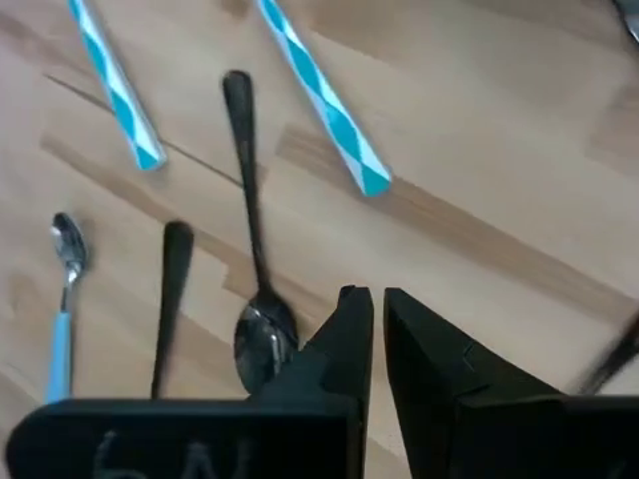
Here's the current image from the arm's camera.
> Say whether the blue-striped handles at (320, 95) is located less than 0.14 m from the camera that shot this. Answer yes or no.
No
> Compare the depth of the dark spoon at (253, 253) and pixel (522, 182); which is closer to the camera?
pixel (522, 182)
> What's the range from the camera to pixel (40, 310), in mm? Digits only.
316
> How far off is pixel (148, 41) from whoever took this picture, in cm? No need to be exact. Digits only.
25
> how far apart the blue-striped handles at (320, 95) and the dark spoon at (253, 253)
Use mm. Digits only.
91
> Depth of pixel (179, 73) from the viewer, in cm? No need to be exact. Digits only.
24
